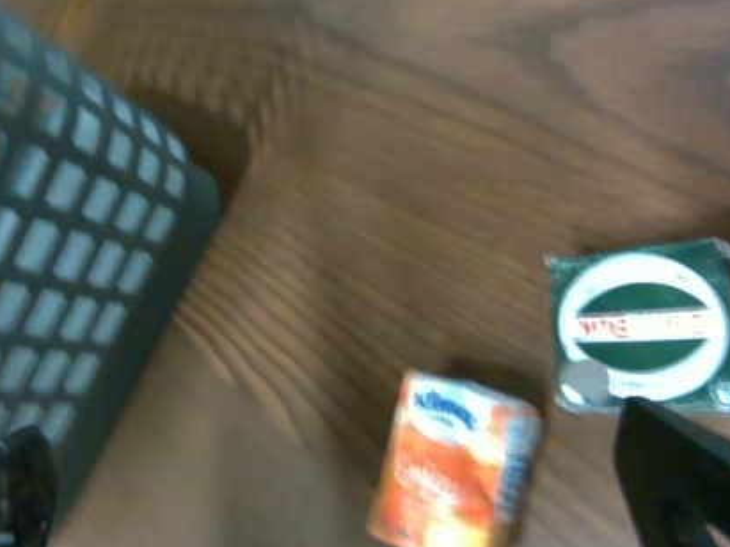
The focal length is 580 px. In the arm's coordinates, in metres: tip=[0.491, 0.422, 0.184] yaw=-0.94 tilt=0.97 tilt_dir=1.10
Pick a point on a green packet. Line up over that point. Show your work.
Green packet: pixel (649, 336)
Going straight down, the gripper lands at: (569, 486)
Gap right in the picture ≈ 0.043 m
Gap up in the picture ≈ 0.052 m
Picture right, in the arm's axes = (cos(yaw), sin(yaw)) = (cos(-0.94), sin(-0.94)) = (0.590, -0.808)
Picture up, in the arm's axes = (-sin(yaw), cos(yaw)) = (0.808, 0.590)
Move = gap right × picture right + gap up × picture up = 0.043 × (0.590, -0.808) + 0.052 × (0.808, 0.590) = (0.067, -0.004) m
Target = tip + move = (0.491, 0.422) + (0.067, -0.004) = (0.558, 0.418) m
Distance to move = √(0.067² + (-0.004)²) = 0.067 m
Lined up before moving (within 0.02 m)? 0.067 ≥ 0.02, so no
